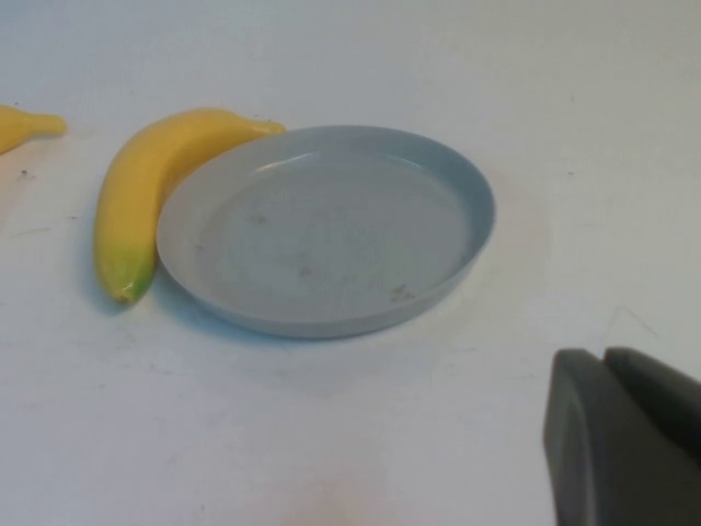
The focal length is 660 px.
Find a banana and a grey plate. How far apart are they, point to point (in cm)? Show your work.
Banana: pixel (141, 187), depth: about 36.9 cm
Grey plate: pixel (329, 229), depth: about 37.3 cm
Offset in the image plane: about 10.7 cm
Depth offset = 37.3 - 36.9 = 0.4 cm
Distance = sqrt(offset in the image plane^2 + depth offset^2) = sqrt(10.7^2 + 0.4^2) = 10.7 cm
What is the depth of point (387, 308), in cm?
30.2
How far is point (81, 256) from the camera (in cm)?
36.8
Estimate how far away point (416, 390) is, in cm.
28.4
